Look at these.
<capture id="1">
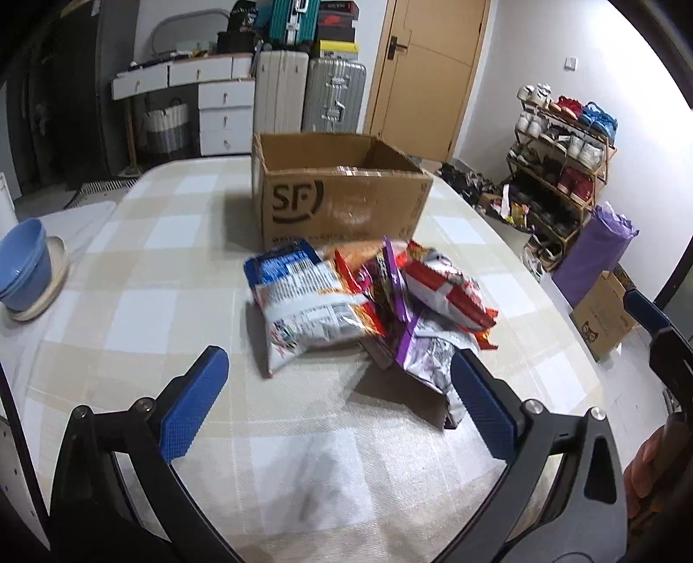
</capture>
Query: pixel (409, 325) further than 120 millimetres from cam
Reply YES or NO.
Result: YES.
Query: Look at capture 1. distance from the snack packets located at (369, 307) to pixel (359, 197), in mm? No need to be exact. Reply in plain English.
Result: The actual distance between the snack packets located at (369, 307) and pixel (359, 197) is close to 178 millimetres.
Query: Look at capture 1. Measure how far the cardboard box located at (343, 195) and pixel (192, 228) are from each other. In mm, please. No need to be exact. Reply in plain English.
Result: distance from the cardboard box located at (343, 195) to pixel (192, 228) is roughly 261 millimetres
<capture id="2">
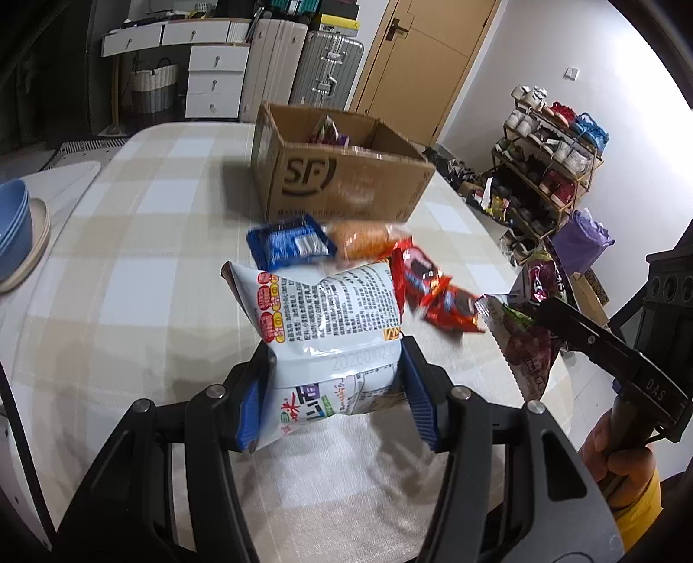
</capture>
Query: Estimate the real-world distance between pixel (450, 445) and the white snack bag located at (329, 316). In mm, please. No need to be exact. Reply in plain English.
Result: Measured in 3D, the distance from pixel (450, 445) to the white snack bag located at (329, 316) is 60 millimetres.
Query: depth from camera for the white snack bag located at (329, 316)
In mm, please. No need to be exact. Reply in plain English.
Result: The white snack bag located at (329, 316) appears at a camera distance of 97 millimetres.
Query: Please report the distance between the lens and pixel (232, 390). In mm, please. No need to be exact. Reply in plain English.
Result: Seen from the camera, pixel (232, 390) lies at a depth of 75 millimetres.
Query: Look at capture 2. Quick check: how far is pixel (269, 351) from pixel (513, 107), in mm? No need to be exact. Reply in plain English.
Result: A straight line from pixel (269, 351) to pixel (513, 107) would be 3529 millimetres long.
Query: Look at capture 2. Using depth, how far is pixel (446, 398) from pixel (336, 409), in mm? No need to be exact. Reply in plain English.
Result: distance from pixel (446, 398) to pixel (336, 409) is roughly 42 millimetres
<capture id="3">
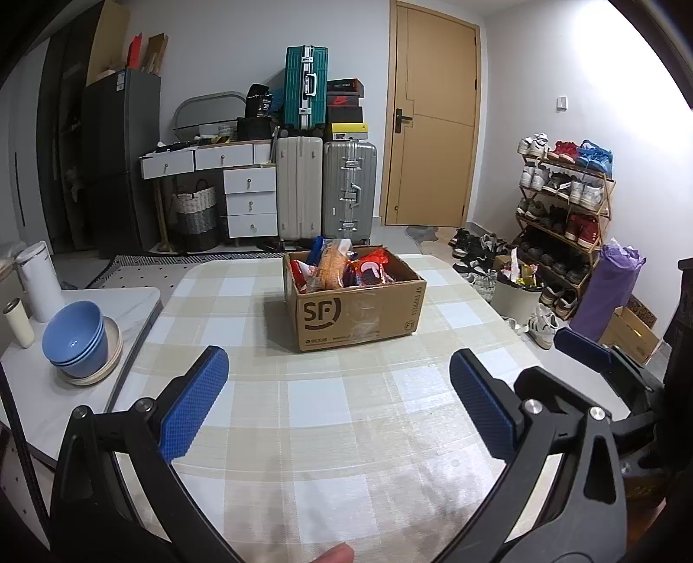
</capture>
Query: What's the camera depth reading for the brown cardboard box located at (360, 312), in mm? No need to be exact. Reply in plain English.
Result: The distance between the camera and the brown cardboard box located at (360, 312) comes out to 466 millimetres.
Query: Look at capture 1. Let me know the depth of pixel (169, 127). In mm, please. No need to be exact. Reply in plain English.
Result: The range from the camera to pixel (169, 127) is 1456 millimetres.
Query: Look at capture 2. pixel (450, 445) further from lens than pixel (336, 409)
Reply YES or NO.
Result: NO.
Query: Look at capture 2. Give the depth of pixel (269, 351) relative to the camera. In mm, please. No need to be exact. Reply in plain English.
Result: The estimated depth of pixel (269, 351) from the camera is 89 millimetres.
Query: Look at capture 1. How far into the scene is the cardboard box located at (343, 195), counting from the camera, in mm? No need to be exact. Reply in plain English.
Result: From the lens, the cardboard box located at (343, 195) is about 359 millimetres away.
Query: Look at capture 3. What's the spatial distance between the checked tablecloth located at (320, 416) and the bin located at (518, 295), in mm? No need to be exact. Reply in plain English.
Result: The distance of the checked tablecloth located at (320, 416) from the bin located at (518, 295) is about 1443 millimetres.
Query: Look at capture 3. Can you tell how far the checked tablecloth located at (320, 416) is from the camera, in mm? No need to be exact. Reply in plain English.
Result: Looking through the camera, the checked tablecloth located at (320, 416) is about 366 millimetres away.
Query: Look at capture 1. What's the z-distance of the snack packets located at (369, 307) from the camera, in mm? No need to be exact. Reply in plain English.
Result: The distance between the camera and the snack packets located at (369, 307) comes out to 271 millimetres.
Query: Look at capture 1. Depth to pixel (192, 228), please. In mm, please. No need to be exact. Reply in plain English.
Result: The camera is separated from pixel (192, 228) by 396 millimetres.
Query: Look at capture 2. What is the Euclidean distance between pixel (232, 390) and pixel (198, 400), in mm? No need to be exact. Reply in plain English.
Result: Taking depth into account, pixel (232, 390) and pixel (198, 400) are 12 millimetres apart.
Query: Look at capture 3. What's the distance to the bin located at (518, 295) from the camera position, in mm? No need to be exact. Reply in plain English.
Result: The distance from the camera to the bin located at (518, 295) is 1343 millimetres.
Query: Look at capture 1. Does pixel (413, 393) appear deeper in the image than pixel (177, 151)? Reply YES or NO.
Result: NO.
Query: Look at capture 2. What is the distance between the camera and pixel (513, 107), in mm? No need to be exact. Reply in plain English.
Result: The photo places pixel (513, 107) at a depth of 2128 millimetres.
